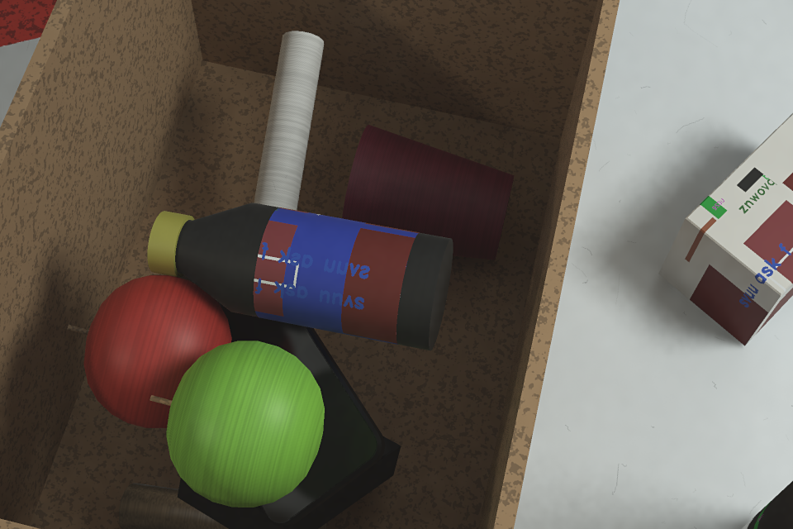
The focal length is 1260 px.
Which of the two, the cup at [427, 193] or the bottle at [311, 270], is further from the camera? the cup
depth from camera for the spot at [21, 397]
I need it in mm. 650 mm
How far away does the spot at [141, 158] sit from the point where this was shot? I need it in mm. 760 mm
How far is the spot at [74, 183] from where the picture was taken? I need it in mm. 656 mm
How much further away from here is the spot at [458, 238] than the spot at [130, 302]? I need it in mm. 158 mm
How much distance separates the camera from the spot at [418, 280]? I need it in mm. 559 mm
